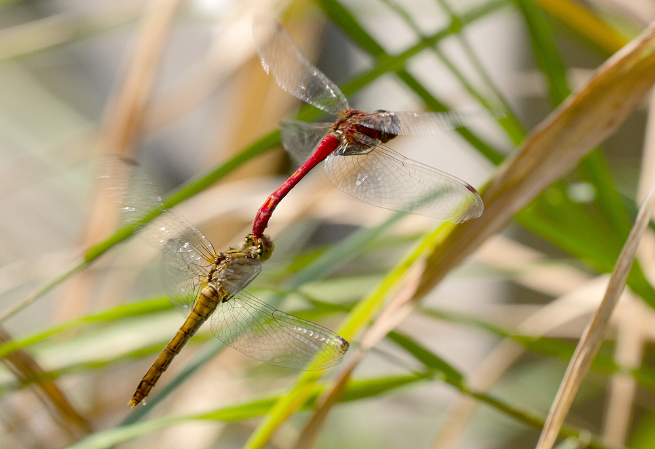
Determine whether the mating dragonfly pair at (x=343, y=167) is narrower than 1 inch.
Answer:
No.
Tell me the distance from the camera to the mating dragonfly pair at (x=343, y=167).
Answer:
About 4.4 inches.
